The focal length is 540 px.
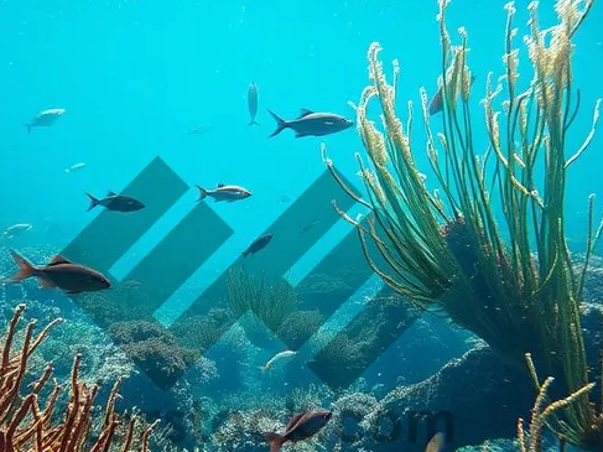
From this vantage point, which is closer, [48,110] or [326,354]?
[326,354]

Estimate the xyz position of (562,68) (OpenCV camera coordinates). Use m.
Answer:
(2.00, -1.18, 4.68)

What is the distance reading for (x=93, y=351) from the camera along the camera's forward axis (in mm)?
10473

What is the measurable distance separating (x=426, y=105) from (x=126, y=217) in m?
20.1

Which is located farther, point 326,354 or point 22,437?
point 326,354

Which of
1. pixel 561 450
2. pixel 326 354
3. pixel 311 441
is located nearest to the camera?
pixel 561 450

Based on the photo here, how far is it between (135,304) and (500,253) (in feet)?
33.0

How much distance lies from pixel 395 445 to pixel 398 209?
2.82 meters

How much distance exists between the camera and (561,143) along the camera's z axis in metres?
4.59

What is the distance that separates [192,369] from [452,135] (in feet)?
21.4

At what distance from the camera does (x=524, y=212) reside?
4932mm

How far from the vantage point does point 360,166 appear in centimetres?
579

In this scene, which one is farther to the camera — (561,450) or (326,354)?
(326,354)

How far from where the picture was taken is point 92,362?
32.2 ft

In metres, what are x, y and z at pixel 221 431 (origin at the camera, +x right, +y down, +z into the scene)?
(-1.17, 2.95, 7.36)

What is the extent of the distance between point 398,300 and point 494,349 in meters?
4.62

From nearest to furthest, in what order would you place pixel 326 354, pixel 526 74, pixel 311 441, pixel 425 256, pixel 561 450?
pixel 561 450, pixel 425 256, pixel 311 441, pixel 326 354, pixel 526 74

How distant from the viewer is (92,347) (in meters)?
10.8

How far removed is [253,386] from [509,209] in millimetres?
8475

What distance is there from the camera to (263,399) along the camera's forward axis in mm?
10009

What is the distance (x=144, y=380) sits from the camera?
7.98 metres

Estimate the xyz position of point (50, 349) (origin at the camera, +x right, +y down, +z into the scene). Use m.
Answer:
(-5.36, 2.65, 10.76)

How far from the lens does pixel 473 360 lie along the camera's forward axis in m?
5.83
